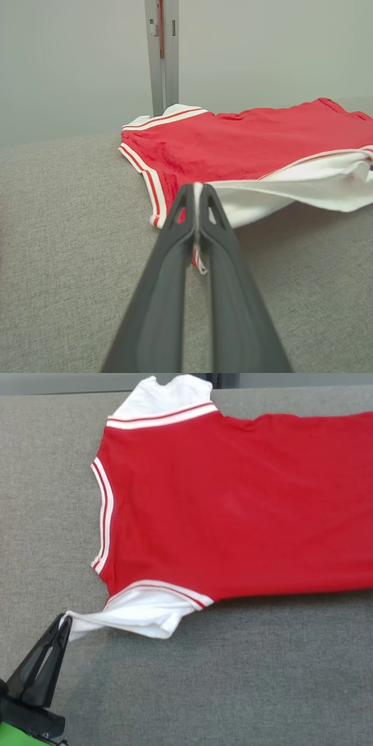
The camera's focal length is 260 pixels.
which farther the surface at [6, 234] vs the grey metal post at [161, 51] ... the grey metal post at [161, 51]
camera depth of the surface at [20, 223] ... 24.7cm
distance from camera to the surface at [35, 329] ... 17.5cm
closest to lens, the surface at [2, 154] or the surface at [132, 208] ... the surface at [132, 208]
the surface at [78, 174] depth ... 30.9cm
